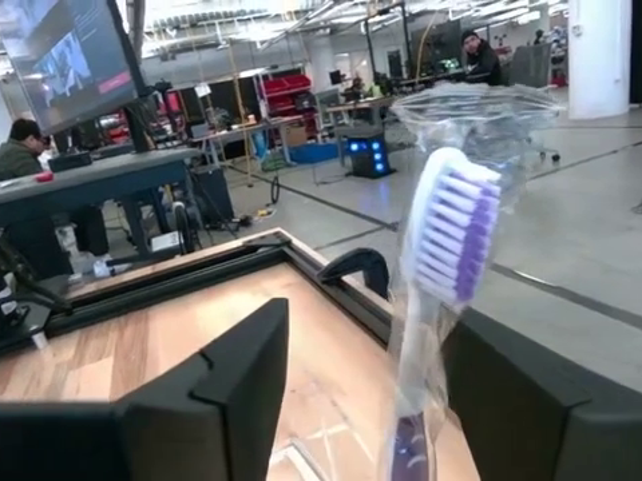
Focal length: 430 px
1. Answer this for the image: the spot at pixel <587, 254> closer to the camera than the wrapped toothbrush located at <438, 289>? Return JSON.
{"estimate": false}
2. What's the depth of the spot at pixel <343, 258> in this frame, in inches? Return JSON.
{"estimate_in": 18.8}
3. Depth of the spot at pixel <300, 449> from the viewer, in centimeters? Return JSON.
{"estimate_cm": 28.0}
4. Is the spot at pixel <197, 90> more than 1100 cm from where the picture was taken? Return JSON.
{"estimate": false}
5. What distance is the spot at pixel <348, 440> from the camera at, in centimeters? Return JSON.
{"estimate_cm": 28.0}
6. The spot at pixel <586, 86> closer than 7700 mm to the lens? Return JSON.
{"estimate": true}
